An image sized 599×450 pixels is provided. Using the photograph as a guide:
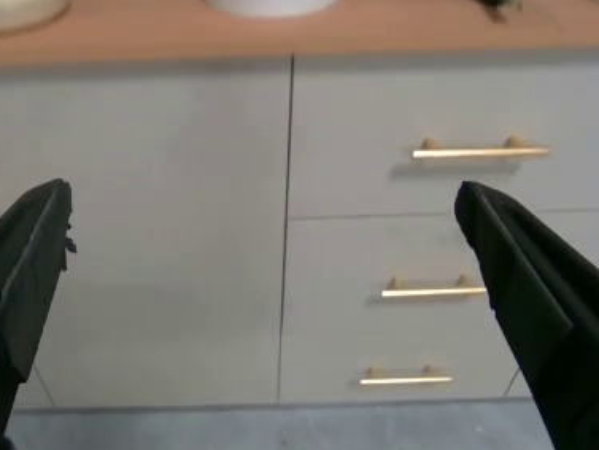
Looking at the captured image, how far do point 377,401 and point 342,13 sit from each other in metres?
0.72

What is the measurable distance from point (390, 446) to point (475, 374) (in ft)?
0.65

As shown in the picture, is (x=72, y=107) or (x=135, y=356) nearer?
(x=72, y=107)

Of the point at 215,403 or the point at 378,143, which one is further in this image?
the point at 215,403

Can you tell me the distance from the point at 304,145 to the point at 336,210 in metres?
0.10

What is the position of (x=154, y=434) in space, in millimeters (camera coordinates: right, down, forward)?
(-259, 375, 921)

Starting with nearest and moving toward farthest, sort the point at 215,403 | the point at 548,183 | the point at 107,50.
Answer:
the point at 107,50
the point at 548,183
the point at 215,403

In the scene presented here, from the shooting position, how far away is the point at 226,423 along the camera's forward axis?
93.9 centimetres

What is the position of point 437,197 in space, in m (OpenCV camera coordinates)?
(0.153, -0.031, 0.615)

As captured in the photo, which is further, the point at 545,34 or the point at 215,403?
the point at 215,403

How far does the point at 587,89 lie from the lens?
54.6 centimetres

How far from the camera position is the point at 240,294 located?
2.260ft

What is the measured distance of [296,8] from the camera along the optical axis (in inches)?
18.89

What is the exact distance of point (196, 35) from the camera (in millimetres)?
444

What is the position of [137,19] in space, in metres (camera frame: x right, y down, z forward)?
(-0.152, -0.193, 0.469)

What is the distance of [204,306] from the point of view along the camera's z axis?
69.8 cm

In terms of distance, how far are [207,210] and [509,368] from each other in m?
0.58

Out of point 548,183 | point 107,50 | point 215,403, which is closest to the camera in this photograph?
point 107,50

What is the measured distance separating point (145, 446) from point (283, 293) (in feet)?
1.47

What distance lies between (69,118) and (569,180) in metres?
0.55

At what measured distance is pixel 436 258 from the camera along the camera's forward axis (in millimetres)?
681

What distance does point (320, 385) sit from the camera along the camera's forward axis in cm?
84.9

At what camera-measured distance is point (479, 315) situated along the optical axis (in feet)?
2.54
